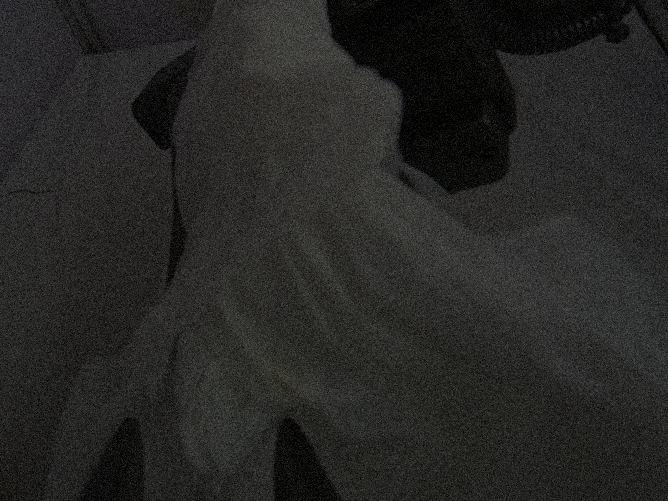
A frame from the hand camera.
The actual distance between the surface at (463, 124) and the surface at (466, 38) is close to twenty millimetres.
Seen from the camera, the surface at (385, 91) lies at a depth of eighty millimetres.
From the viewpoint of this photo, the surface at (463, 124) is one hundred thirty-one millimetres away.
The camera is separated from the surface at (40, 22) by five hundred ninety-nine millimetres.
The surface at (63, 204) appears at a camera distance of four hundred ninety millimetres.
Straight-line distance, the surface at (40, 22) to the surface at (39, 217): three hundred twenty-four millimetres.
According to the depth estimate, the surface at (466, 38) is one hundred twenty-one millimetres from the camera.
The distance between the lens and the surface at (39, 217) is four hundred eighty-three millimetres.
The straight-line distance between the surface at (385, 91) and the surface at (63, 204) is five hundred seventeen millimetres.
